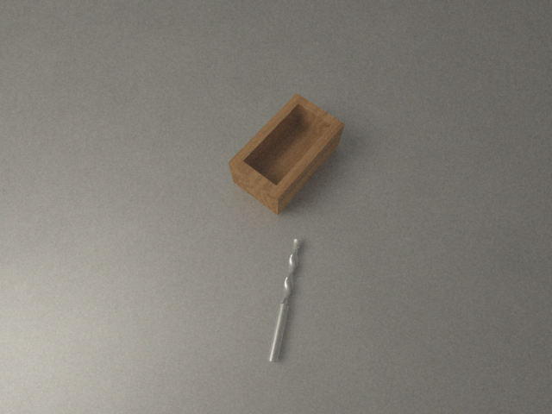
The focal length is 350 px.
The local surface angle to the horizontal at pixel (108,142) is 0°.
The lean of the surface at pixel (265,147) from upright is 0°.
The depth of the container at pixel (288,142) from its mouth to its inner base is 24 mm.
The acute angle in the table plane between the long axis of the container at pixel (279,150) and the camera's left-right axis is 51°.
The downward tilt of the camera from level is 68°.
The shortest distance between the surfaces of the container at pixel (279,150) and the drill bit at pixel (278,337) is 23 mm.
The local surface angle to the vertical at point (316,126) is 0°.
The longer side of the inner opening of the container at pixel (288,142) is 66 mm.
